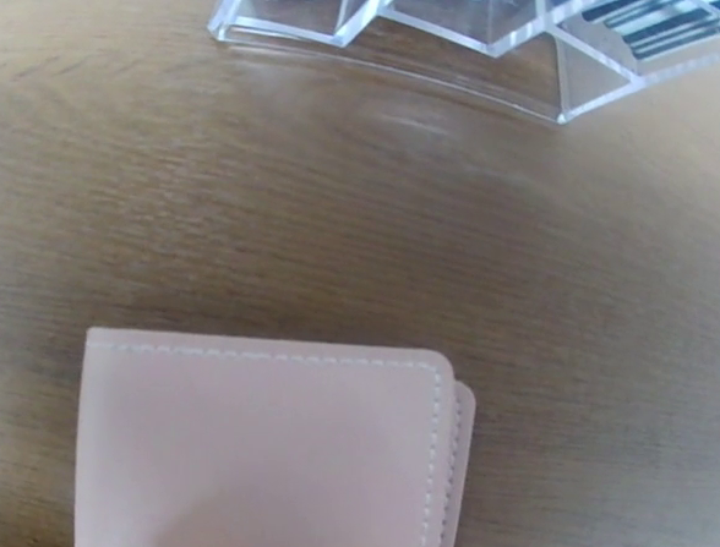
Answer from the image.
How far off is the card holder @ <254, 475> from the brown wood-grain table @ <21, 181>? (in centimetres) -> 9.0 centimetres
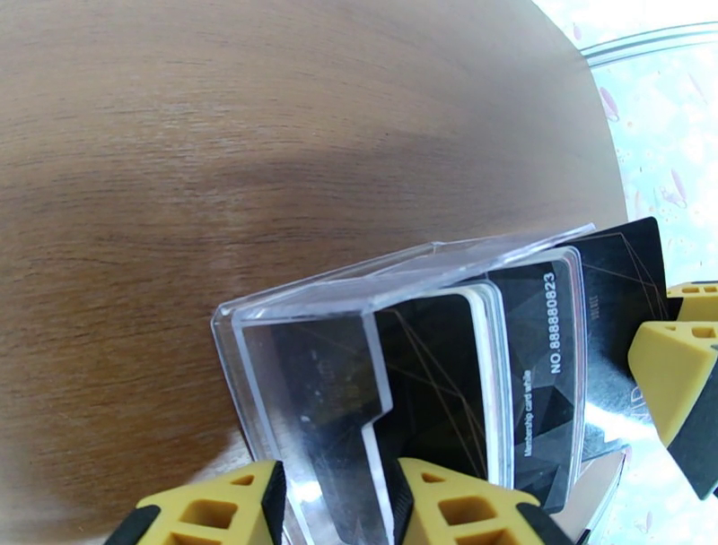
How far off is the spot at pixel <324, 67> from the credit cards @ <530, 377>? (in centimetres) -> 12.0 centimetres
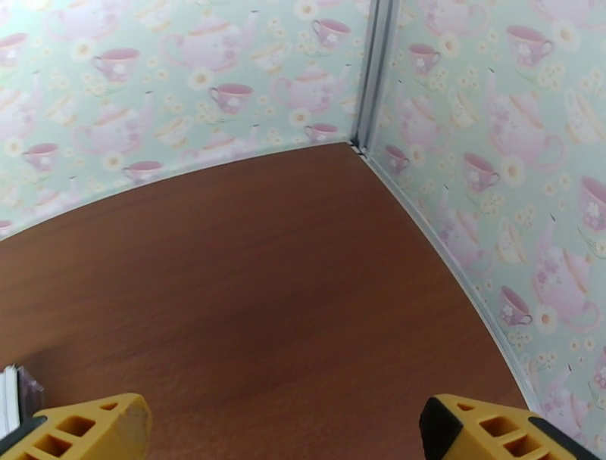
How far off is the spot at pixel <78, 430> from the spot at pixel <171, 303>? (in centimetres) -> 27.7 centimetres
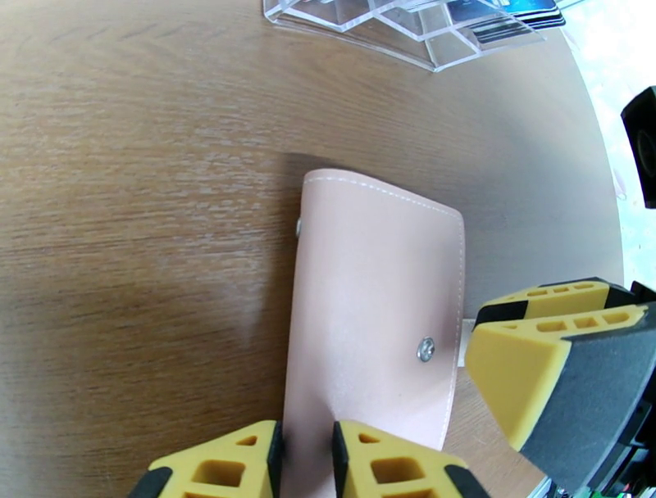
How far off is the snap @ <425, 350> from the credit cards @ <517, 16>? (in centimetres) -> 14.9 centimetres
